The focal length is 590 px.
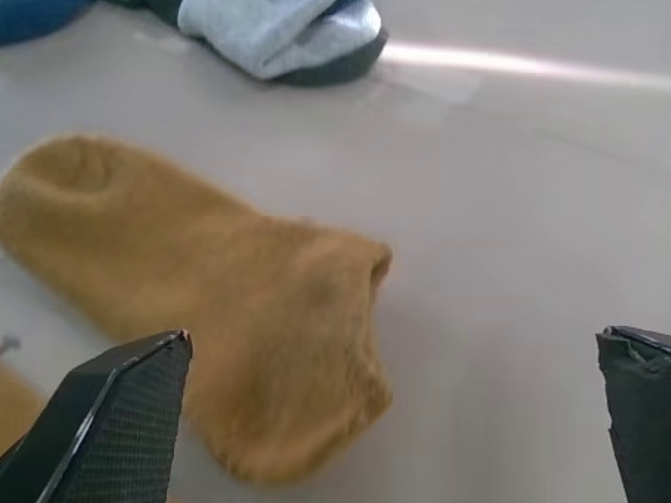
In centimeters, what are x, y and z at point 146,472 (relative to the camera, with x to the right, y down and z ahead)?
(-2.6, 3.0, 7.8)

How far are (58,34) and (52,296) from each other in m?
0.180

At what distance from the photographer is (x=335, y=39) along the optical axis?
10.97 inches

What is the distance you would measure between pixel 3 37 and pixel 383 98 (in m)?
0.195

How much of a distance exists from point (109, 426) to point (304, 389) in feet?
0.290

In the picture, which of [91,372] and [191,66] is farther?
[191,66]

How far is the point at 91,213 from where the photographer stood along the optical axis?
0.211 meters

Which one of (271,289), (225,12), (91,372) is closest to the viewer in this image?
(91,372)

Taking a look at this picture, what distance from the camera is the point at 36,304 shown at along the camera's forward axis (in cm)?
19.9

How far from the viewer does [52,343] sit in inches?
7.43

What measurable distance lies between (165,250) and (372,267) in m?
0.074

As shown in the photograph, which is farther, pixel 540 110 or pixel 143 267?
pixel 540 110

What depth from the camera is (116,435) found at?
0.069 metres

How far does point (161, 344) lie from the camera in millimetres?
90

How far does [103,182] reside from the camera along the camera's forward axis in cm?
21.8

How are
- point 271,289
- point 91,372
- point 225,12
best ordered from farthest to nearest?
point 225,12 → point 271,289 → point 91,372

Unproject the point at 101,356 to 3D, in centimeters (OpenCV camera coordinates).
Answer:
(-3.4, 1.5, 8.3)

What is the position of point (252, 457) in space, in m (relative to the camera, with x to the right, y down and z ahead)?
(-0.021, 0.052, 0.146)

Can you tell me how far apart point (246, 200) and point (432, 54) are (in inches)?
5.90

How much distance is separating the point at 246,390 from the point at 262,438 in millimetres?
17

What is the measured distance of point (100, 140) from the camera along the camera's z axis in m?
0.226

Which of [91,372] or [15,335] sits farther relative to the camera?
[15,335]

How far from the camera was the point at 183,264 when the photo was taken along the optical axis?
0.654ft
